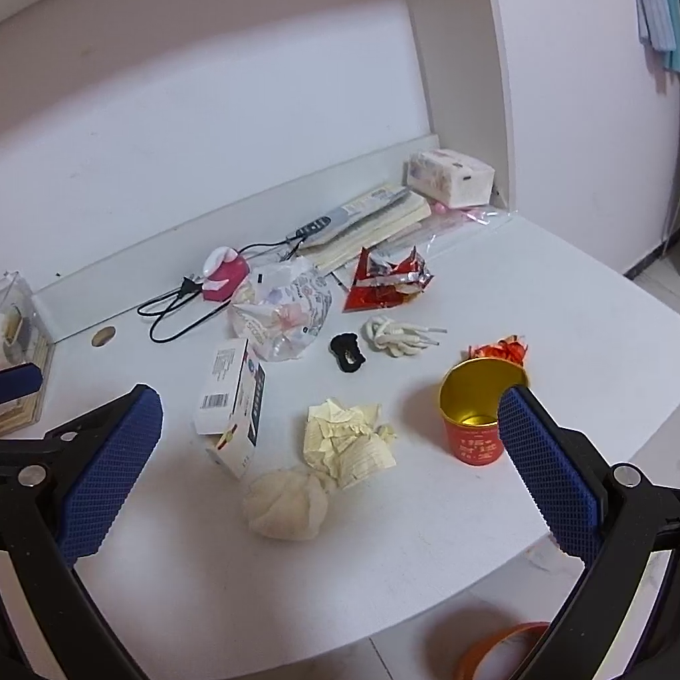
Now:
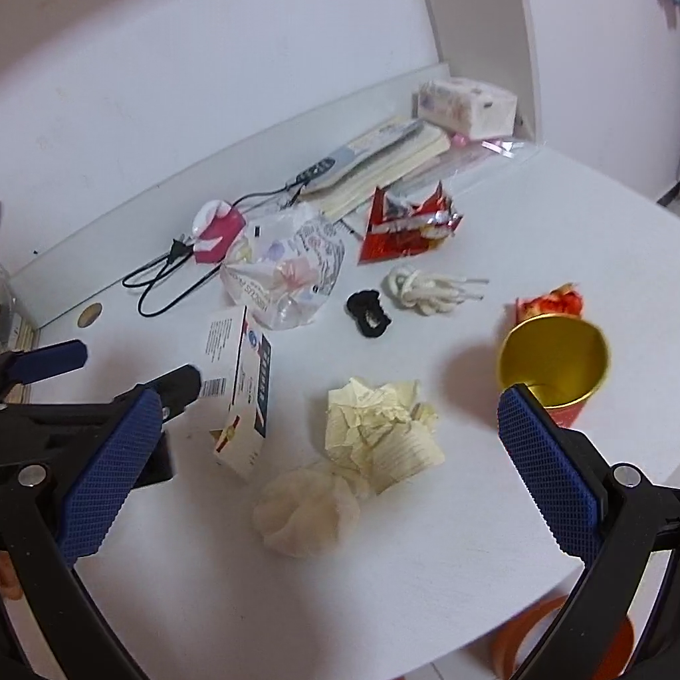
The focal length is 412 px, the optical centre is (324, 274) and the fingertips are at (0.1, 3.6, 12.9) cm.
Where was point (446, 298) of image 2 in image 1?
[411, 343]
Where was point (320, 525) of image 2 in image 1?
[296, 513]
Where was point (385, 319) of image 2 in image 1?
[360, 358]
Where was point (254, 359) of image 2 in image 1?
[251, 382]
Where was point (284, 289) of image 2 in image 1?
[279, 328]
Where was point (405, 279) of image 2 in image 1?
[379, 326]
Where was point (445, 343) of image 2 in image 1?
[408, 380]
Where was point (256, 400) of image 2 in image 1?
[251, 415]
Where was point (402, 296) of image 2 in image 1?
[376, 340]
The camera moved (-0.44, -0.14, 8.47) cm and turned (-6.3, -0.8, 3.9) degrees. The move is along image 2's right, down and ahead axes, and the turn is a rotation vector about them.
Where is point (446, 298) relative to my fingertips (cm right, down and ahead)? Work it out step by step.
Match in image 1: (411, 343)
Lens distortion: small
With the camera's turn undone = (411, 343) rotated by (6.3, 0.8, -3.9) degrees = (419, 291)
Parallax in x = 419 − 446 = -27 px
Pixels from centre = 419 − 324 = 95 px
Depth = (focal length × move right − pixels from centre × move ahead) / parallax = (412 × (-0.44) − 95 × 8.47) / (-27) = (-181.28 − 804.65) / (-27) = -985.93 / (-27) = 36.5 cm
Right of the camera ≈ 11.1 cm
Down from the camera ≈ 2.2 cm
From the fingertips = (right, down, depth) − fingertips = (11.1, 2.2, 36.5) − (0.1, 3.6, 12.9) = (11.0, -1.4, 23.6) cm
Between the fingers? no
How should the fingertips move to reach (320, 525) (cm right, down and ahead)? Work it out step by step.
Match in image 1: (296, 513)
Lens distortion: significant, but it mostly cancels in the depth
With the camera's turn undone = (296, 513) rotated by (6.3, 0.8, -3.9) degrees = (317, 457)
Parallax in y = 457 − 525 = -68 px
Pixels from centre = 457 − 274 = 183 px
Depth = (focal length × move down − pixels from centre × move ahead) / parallax = (412 × (-0.14) − 183 × 8.47) / (-68) = (-57.68 − 1550.01) / (-68) = -1607.69 / (-68) = 23.6 cm
Right of the camera ≈ -0.2 cm
Down from the camera ≈ 16.6 cm
From the fingertips = (right, down, depth) − fingertips = (-0.2, 16.6, 23.6) − (0.1, 3.6, 12.9) = (-0.3, 13.0, 10.7) cm
Between the fingers? no
